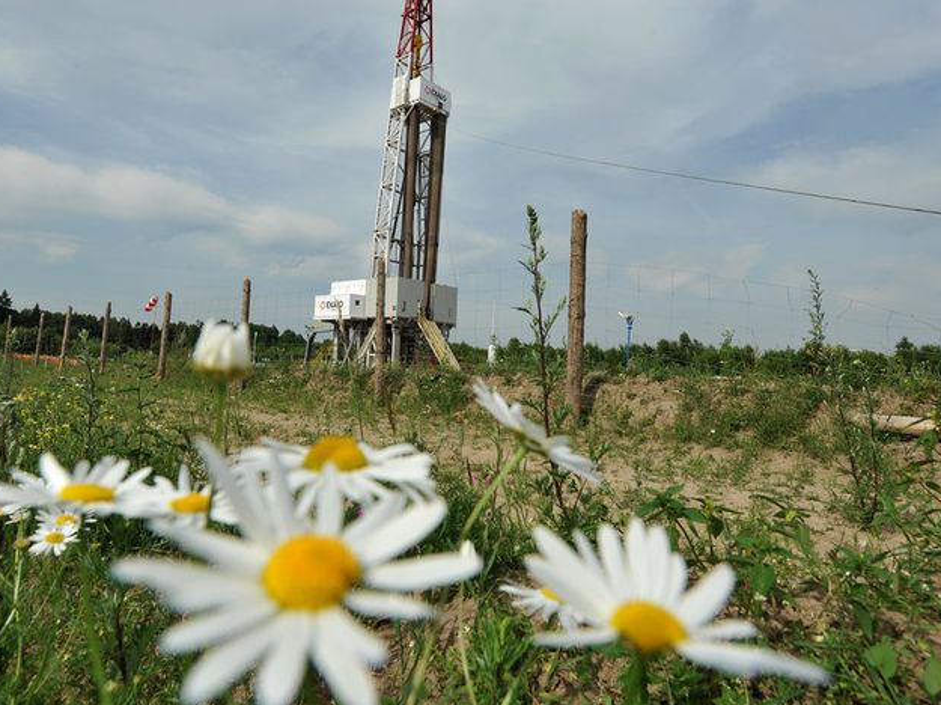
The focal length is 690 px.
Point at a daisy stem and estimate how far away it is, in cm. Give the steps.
Location: (491, 491)
Endpoints: (458, 541), (523, 448)
Apparent size = sqrt((523 - 458)^2 + (541 - 448)^2) = 113 px
Real size: about 2.0 cm
Depth = focal length * real size / apparent size = 690 * 2.0 / 113 = 12.2 cm
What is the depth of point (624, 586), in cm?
10.8
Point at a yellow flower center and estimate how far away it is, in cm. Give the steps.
Location: (310, 573)
Endpoints: (264, 583), (357, 562)
Apparent size = sqrt((357 - 264)^2 + (583 - 562)^2) = 95 px
Real size: about 1.2 cm
Depth = focal length * real size / apparent size = 690 * 1.2 / 95 = 8.7 cm
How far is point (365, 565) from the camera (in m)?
0.094
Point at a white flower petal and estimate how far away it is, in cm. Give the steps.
Location: (752, 662)
Endpoints: (675, 648), (830, 677)
Apparent size = sqrt((830 - 675)^2 + (677 - 648)^2) = 158 px
Real size: about 1.9 cm
Depth = focal length * real size / apparent size = 690 * 1.9 / 158 = 8.3 cm
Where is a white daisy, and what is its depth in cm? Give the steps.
Location: (652, 603)
Endpoints: (532, 555), (827, 678)
Apparent size = sqrt((827 - 532)^2 + (678 - 555)^2) = 320 px
Real size: about 4.8 cm
Depth = focal length * real size / apparent size = 690 * 4.8 / 320 = 10.3 cm
